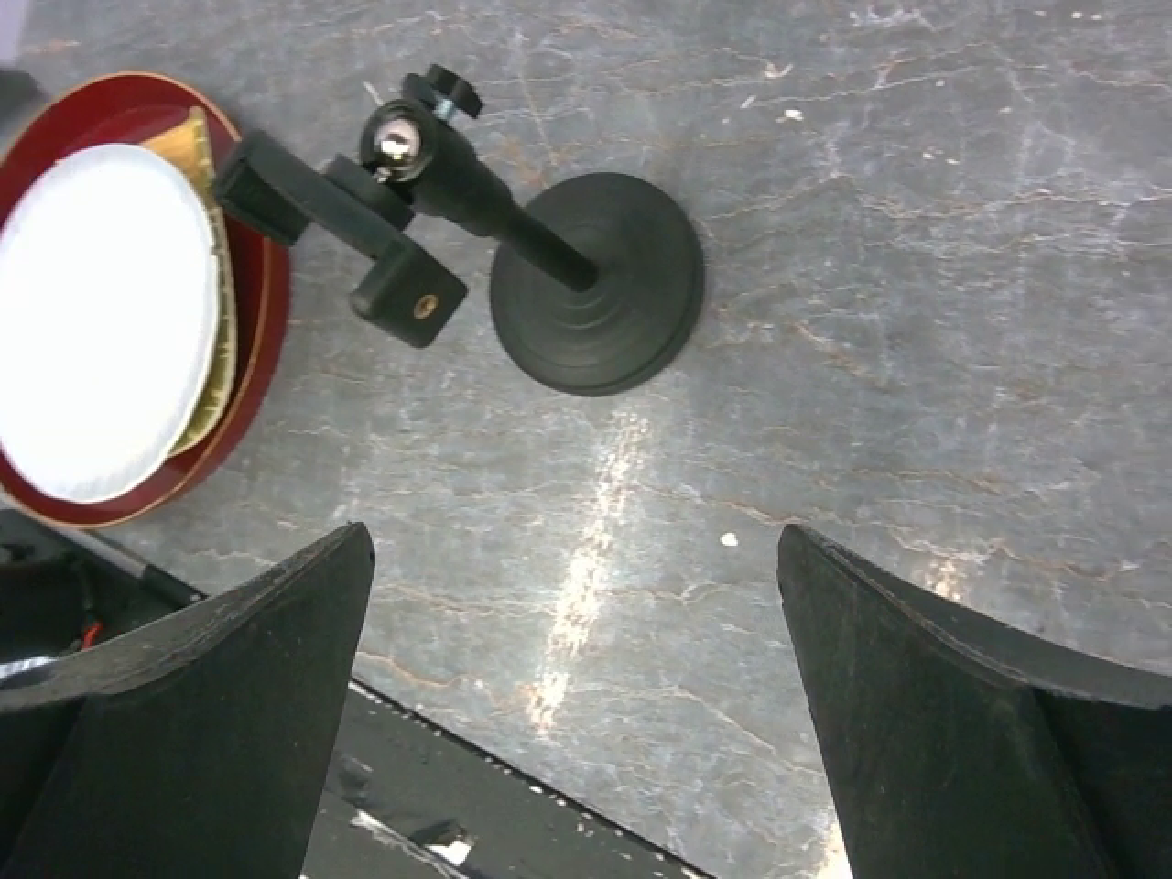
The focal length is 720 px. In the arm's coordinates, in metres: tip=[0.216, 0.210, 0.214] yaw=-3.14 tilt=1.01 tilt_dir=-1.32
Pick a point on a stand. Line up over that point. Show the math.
Stand: pixel (596, 292)
Where the gripper would land: (735, 524)
Error right in the picture ≈ -0.061 m
Error up in the picture ≈ 0.112 m
Picture right, in the arm's axes = (cos(yaw), sin(yaw)) = (cos(-3.14), sin(-3.14)) = (-1.000, -0.002)
Picture up, in the arm's axes = (-sin(yaw), cos(yaw)) = (0.002, -1.000)
Move = error right * picture right + error up * picture up = -0.061 * (-1.000, -0.002) + 0.112 * (0.002, -1.000) = (0.061, -0.112) m
New position = tip + move = (0.216, 0.210) + (0.061, -0.112) = (0.277, 0.098) m
Distance to move = sqrt(0.061^2 + (-0.112)^2) = 0.128 m
Already lined up (within 0.02 m)? 0.128 >= 0.02, so no
